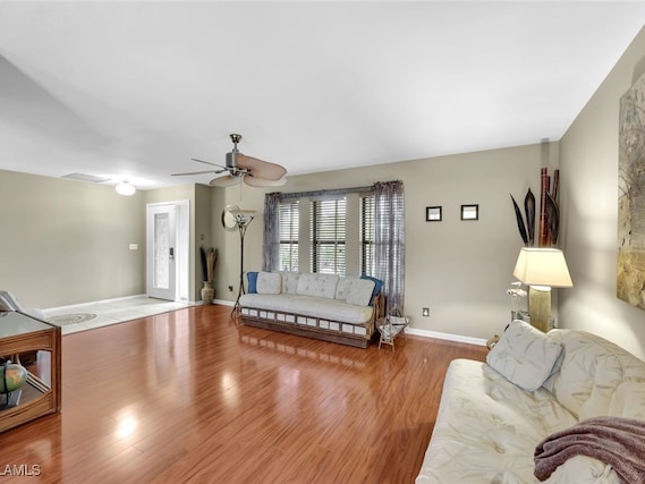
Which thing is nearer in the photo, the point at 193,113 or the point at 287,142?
the point at 193,113

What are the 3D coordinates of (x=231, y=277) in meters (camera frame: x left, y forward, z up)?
(1.89, 6.10, -0.73)

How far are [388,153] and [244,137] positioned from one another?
1.89 meters

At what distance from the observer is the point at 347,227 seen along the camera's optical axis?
4722 millimetres

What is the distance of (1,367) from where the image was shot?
85.3 inches

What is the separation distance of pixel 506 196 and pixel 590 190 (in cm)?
133

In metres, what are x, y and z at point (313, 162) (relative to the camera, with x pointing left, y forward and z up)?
(0.13, 4.41, 1.21)

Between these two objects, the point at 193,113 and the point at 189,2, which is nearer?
the point at 189,2

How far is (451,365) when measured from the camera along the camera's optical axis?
7.17 ft

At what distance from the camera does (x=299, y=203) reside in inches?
203

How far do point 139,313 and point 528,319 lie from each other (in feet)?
19.2

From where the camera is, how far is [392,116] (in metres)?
2.74

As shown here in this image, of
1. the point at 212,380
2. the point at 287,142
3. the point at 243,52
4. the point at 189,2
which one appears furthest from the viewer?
the point at 287,142

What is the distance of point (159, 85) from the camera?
223 centimetres

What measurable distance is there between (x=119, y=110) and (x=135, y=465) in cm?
281

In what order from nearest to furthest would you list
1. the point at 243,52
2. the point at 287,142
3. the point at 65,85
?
1. the point at 243,52
2. the point at 65,85
3. the point at 287,142

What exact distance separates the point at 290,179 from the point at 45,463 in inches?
175

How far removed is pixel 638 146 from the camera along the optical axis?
4.94ft

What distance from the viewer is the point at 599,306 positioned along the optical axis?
2.14 meters

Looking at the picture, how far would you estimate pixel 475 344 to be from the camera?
3.78 metres

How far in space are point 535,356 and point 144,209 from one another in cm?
753

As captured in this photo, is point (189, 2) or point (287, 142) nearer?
point (189, 2)

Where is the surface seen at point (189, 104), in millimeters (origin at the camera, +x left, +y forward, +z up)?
(1152, 2542, 1197)
